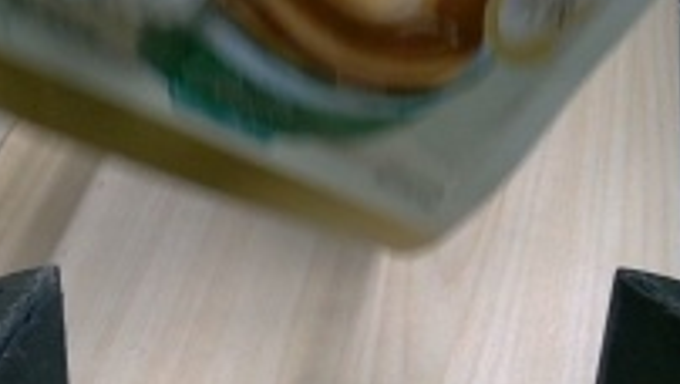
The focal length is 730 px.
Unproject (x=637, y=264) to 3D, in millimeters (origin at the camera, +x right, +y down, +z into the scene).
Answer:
(87, 22, 222)

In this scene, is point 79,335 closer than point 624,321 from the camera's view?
No

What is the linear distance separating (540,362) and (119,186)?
126mm

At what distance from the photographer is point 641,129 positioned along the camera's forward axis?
0.832 ft

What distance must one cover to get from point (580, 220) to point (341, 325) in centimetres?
8.4

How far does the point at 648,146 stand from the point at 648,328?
172 mm

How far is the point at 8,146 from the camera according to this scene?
8.18 inches

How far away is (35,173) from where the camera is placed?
0.668 feet

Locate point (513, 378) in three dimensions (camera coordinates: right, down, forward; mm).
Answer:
(45, 49, 193)

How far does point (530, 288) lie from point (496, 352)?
0.024m

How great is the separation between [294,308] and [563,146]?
0.107 metres

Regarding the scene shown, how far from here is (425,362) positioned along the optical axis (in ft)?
0.627

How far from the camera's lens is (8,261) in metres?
0.186

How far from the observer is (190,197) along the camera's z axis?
0.208 metres

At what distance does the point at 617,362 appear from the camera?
99 mm

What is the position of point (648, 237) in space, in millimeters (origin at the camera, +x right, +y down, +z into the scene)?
(92, 14, 228)

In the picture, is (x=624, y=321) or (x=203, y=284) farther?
(x=203, y=284)

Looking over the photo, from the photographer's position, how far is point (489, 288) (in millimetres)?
208

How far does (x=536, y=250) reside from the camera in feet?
0.716

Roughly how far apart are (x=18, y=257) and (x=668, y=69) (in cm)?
22.5
